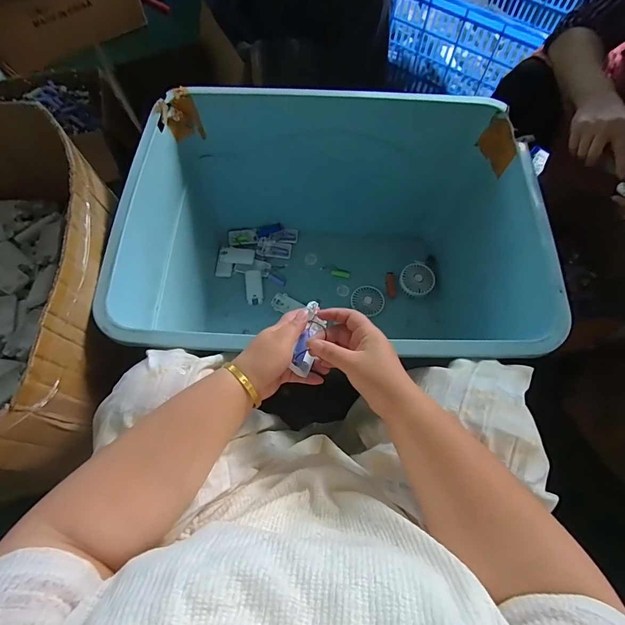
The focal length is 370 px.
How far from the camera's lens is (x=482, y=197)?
0.752 metres

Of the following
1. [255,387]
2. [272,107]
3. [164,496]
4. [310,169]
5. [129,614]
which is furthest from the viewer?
[310,169]

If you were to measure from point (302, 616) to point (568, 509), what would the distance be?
89.3 cm

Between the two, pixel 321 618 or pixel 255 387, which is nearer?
pixel 321 618

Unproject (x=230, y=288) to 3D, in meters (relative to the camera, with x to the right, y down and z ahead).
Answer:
(-0.214, -0.063, 0.966)

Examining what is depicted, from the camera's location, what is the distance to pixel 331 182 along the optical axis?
95.2 centimetres

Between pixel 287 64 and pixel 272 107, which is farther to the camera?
pixel 287 64

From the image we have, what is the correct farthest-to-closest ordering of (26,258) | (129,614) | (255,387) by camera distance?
(26,258) > (255,387) > (129,614)

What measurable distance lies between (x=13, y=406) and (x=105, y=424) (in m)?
0.103

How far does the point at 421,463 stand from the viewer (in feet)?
1.176

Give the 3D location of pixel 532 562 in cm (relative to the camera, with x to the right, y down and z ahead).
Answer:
(18.2, 20.7, 30.6)

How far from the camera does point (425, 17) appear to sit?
0.867m

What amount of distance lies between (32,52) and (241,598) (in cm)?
161.0

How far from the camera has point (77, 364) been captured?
516 mm

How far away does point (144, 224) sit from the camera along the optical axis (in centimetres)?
64.3

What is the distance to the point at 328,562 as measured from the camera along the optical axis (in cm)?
26.2

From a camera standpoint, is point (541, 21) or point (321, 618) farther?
point (541, 21)

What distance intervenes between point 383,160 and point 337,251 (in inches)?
9.93

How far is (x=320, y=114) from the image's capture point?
805 millimetres

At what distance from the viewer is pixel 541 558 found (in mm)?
308

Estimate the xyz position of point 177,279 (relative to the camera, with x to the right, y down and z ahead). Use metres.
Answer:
(-0.273, -0.067, 0.746)

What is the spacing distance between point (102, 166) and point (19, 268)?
45.1 centimetres

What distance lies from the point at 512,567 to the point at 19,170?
0.985 m
